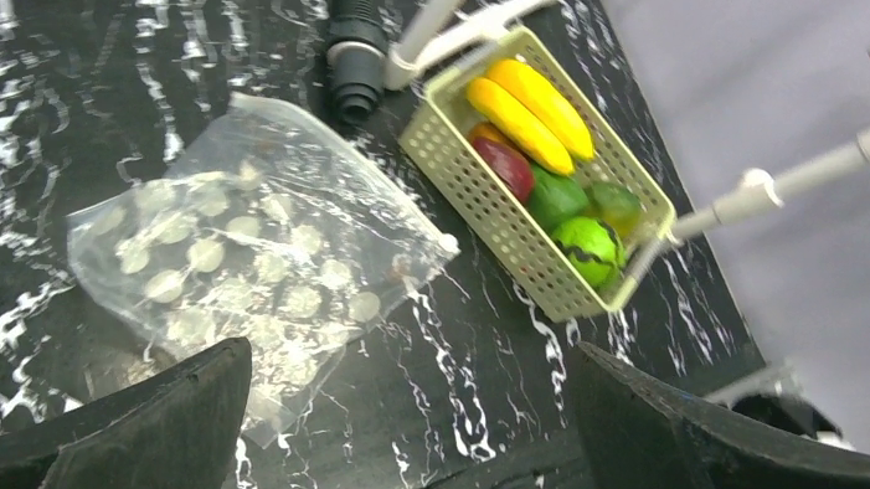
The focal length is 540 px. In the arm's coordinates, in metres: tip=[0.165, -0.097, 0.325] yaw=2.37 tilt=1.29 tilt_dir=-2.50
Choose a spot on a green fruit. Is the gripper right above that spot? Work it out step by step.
Green fruit: pixel (587, 240)
Spot straight below the gripper: (212, 438)
Offset right in the image ≈ 0.315 m
Offset up in the image ≈ 0.195 m
Image right, in the arm's axes = (cos(yaw), sin(yaw)) = (cos(2.37), sin(2.37)) = (-0.717, 0.697)
Image up, in the arm's axes = (-sin(yaw), cos(yaw)) = (-0.697, -0.717)
Move = offset right × image right + offset up × image up = 0.315 × (-0.717, 0.697) + 0.195 × (-0.697, -0.717) = (-0.362, 0.080) m
New position = tip + move = (0.165, -0.097) + (-0.362, 0.080) = (-0.197, -0.017) m
Length of the move = √((-0.362)² + 0.080²) = 0.371 m
Lined up (within 0.02 m)? 0.371 ≥ 0.02, so no
